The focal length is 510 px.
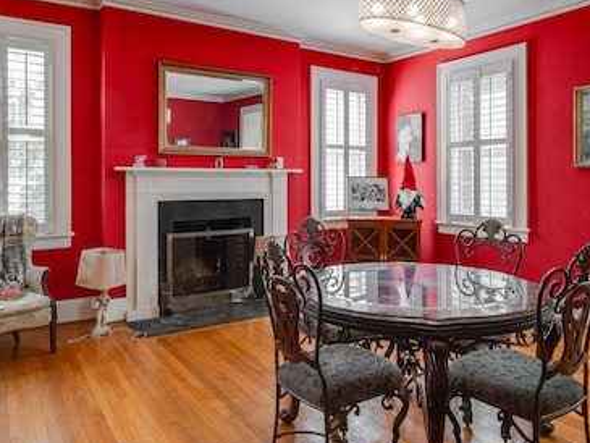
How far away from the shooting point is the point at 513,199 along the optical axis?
4.85 metres

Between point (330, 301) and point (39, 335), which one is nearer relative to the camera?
point (330, 301)

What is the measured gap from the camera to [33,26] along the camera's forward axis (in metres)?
4.23

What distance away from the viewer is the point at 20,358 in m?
3.75

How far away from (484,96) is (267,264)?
3.63m

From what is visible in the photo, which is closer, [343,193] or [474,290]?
[474,290]

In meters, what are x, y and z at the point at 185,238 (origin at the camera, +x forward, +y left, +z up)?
(4.94, 1.05, -0.15)

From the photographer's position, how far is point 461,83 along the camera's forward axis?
17.3 feet

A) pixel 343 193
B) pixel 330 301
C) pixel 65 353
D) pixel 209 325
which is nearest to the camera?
pixel 330 301

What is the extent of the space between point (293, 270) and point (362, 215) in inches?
147

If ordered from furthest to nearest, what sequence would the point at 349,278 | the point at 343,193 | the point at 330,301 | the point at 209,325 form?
the point at 343,193 > the point at 209,325 > the point at 349,278 > the point at 330,301

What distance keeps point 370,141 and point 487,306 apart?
14.2 feet

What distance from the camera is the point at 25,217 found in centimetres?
411

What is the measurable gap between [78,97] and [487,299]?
150 inches

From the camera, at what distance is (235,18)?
493cm

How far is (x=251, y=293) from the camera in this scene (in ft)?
17.7

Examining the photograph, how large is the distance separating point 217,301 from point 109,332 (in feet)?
3.87

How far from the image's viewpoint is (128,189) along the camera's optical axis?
4576 mm

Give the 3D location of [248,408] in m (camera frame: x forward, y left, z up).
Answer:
(2.94, 0.26, -1.04)

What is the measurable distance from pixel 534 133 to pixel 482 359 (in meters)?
3.11

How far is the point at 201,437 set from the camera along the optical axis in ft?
8.62

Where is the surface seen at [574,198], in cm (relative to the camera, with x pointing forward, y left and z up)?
(440, -244, 21)

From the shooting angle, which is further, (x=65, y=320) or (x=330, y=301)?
(x=65, y=320)
